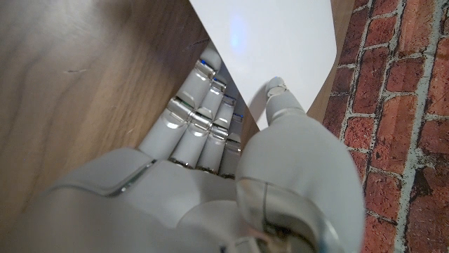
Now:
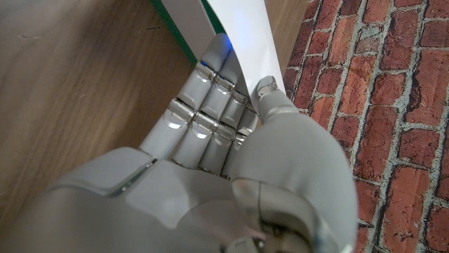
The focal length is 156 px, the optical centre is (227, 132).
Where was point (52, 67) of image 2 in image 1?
[100, 101]
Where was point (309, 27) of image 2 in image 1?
[363, 16]
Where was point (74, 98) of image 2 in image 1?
[122, 135]
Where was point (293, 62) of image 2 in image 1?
[346, 59]
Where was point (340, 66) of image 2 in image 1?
[420, 54]
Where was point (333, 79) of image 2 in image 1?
[410, 72]
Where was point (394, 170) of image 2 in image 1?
out of view
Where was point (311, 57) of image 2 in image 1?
[372, 50]
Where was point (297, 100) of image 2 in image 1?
[357, 103]
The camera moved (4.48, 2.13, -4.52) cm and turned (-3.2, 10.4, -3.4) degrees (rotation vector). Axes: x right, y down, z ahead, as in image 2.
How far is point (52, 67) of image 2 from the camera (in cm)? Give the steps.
Same point in image 1: (100, 101)
Lens distortion: small, but non-square pixels can throw off triangulation
Depth by eye ≈ 14.7 cm
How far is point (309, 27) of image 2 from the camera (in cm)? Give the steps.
Same point in image 1: (363, 16)
Lens distortion: small, but non-square pixels can throw off triangulation
Depth by eye ≈ 59.4 cm
